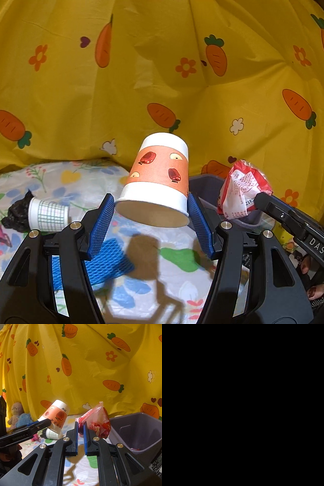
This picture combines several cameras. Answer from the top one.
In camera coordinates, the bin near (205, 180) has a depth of 510 mm.
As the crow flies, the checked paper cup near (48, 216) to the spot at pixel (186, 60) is 617 mm.
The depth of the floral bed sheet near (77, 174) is 399 mm.
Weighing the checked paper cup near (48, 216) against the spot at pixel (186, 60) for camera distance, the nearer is the checked paper cup near (48, 216).
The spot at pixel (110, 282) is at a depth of 176 mm.
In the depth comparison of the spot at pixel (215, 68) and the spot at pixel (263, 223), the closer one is the spot at pixel (263, 223).
